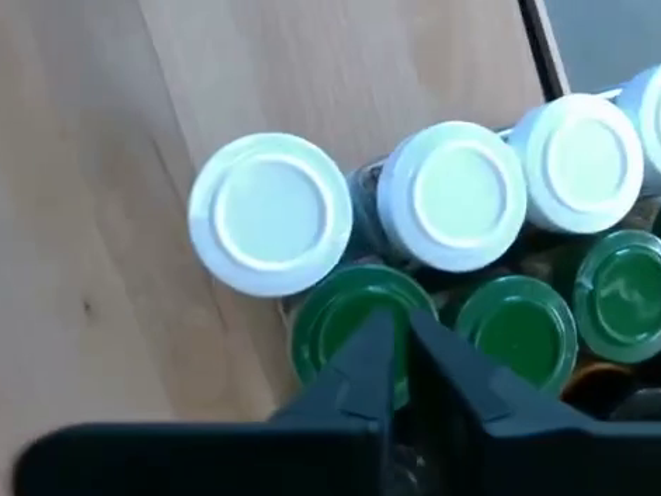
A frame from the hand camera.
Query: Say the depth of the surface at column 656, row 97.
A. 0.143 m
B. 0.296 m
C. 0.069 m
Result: A. 0.143 m
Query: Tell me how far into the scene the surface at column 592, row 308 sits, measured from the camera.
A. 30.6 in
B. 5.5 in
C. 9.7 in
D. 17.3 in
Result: B. 5.5 in
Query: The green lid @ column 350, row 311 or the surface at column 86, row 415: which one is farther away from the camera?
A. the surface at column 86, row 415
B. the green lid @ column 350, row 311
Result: A. the surface at column 86, row 415
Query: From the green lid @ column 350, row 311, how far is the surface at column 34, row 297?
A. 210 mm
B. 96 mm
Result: A. 210 mm
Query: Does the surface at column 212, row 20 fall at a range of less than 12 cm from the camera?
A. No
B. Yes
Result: A. No
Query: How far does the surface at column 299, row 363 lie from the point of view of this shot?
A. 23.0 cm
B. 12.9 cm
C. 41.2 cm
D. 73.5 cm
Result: B. 12.9 cm
